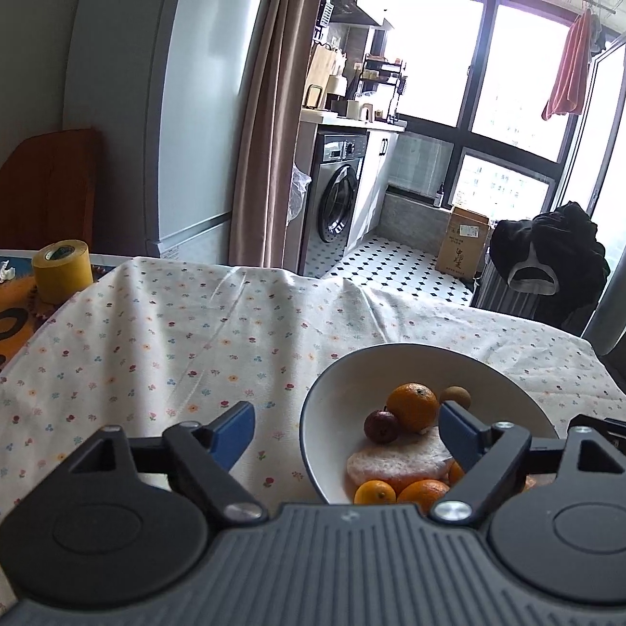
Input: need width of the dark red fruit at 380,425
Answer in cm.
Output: Just about 2.6 cm.
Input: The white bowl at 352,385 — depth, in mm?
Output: Somewhere near 275 mm.
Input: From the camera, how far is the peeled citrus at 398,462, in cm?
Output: 22.5 cm or so.
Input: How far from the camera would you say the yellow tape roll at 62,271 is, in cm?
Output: That's 30.6 cm.
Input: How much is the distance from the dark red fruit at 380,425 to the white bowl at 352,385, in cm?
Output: approx 4.1 cm
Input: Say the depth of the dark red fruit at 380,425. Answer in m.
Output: Depth: 0.248 m.
